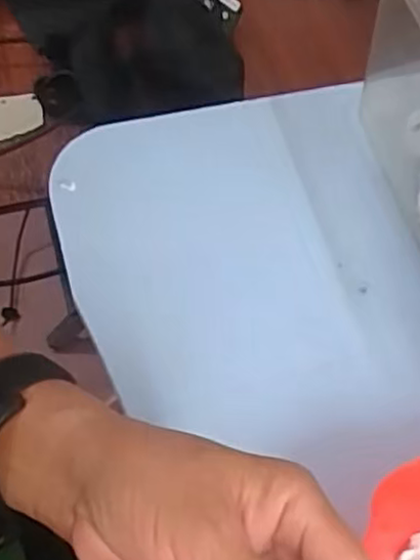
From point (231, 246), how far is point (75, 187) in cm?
10.8

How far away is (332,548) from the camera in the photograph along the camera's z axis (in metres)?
0.240

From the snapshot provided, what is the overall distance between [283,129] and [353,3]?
409 mm

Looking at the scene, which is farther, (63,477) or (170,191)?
(170,191)

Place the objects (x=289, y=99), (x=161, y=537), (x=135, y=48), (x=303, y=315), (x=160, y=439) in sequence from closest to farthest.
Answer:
(x=161, y=537)
(x=160, y=439)
(x=303, y=315)
(x=289, y=99)
(x=135, y=48)

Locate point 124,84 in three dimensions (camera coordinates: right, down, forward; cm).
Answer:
(-8.1, -18.5, 65.8)

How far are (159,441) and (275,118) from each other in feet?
0.967

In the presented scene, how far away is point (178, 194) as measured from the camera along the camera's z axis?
0.471 meters

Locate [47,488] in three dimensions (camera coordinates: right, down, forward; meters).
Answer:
(-0.061, 0.079, 0.268)

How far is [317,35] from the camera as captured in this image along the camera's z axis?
0.794m

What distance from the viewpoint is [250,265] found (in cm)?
45.8

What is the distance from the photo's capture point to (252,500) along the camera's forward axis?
0.250 metres

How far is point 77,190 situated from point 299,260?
5.94 inches

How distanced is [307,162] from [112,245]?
14.2cm

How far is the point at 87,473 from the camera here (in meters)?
0.258

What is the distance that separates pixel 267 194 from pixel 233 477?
0.258m

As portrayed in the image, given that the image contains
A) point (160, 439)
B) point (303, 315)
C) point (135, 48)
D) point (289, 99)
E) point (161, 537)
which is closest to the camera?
point (161, 537)

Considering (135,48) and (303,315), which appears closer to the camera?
(303,315)

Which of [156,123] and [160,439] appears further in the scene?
[156,123]

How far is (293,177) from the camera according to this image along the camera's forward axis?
1.549ft

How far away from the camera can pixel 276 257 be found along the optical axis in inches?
18.00

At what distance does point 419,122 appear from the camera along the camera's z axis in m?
0.472

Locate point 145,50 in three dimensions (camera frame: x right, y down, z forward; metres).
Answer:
(-0.062, -0.221, 0.671)
